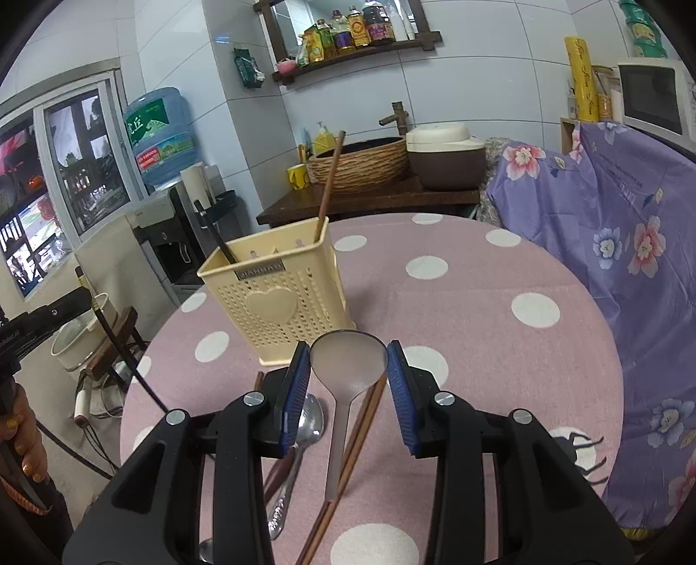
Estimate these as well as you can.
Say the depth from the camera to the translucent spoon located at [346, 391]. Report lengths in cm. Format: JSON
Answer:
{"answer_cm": 11.6}
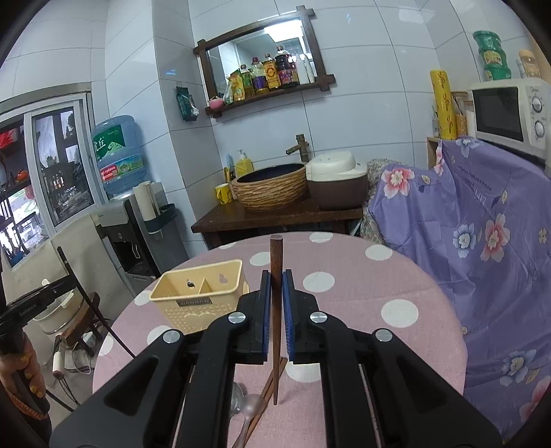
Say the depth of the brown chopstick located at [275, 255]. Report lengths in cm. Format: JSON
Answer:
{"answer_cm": 11.9}
